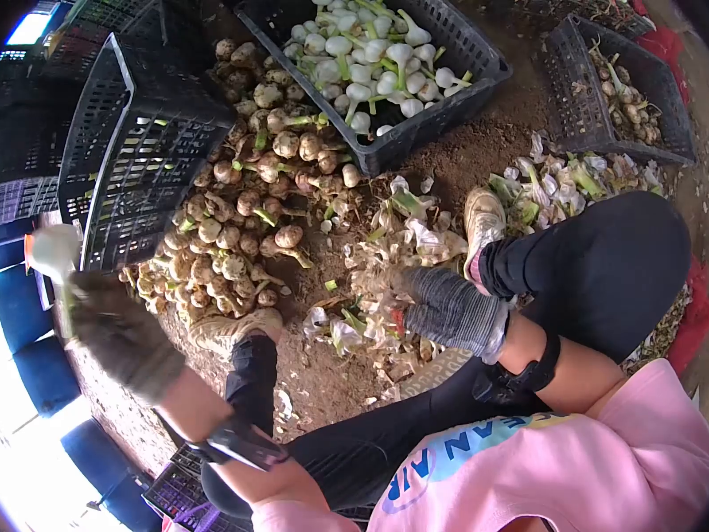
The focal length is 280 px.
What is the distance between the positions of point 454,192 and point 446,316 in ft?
1.403

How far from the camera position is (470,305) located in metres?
0.218

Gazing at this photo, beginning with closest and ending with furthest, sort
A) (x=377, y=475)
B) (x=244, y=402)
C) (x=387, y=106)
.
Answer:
(x=377, y=475) < (x=244, y=402) < (x=387, y=106)

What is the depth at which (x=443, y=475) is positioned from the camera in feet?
0.543

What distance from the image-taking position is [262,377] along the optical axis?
493 mm

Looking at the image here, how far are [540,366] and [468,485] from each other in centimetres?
12.7

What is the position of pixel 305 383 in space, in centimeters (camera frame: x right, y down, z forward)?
(-13.7, 32.1, 69.7)

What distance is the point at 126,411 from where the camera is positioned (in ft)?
2.655

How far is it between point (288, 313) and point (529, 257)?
0.552 metres

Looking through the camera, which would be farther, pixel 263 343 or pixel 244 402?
pixel 263 343

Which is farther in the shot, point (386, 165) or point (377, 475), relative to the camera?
point (386, 165)

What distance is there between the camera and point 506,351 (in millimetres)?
205

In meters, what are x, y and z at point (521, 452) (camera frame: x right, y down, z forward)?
(0.129, 0.144, 0.145)

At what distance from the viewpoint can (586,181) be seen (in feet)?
1.395

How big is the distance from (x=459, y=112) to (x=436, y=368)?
0.527 m

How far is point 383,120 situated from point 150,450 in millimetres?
1647

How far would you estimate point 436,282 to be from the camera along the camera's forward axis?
23.5 cm

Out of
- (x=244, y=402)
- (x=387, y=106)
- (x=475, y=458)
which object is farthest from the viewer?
(x=387, y=106)

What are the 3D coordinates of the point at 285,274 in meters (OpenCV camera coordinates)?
(-0.168, 0.021, 0.649)

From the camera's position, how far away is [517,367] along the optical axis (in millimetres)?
212

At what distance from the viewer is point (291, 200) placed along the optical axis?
0.602 metres

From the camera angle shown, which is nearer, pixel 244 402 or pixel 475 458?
pixel 475 458

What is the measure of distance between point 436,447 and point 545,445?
10.6 centimetres
